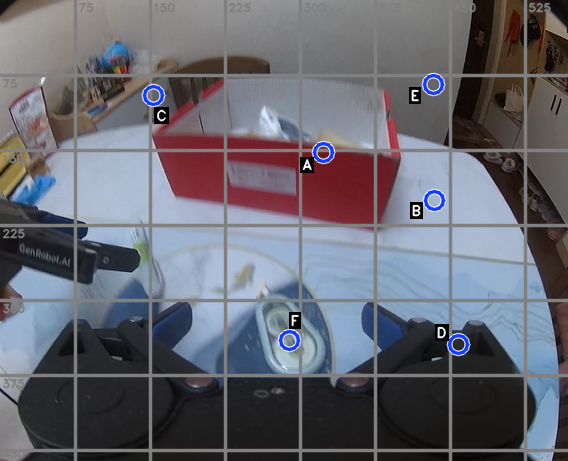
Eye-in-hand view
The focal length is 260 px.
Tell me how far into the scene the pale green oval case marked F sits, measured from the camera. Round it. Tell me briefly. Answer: Maybe 0.22 m.
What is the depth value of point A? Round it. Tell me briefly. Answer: 0.24 m.
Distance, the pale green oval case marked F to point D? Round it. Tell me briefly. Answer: Around 0.17 m.
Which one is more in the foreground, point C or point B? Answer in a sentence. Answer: The closer one is point B.
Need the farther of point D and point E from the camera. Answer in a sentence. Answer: I'd go with point E.
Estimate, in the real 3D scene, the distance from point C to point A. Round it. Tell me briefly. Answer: roughly 0.98 m
